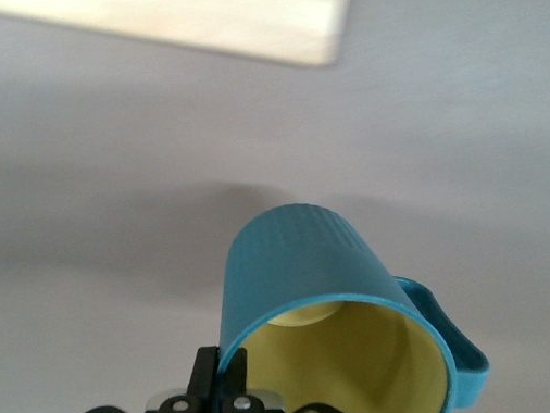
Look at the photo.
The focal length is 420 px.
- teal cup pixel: (x=334, y=270)
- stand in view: No.
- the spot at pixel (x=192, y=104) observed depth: 26.7 centimeters.
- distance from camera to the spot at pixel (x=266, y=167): 28.1 centimeters.
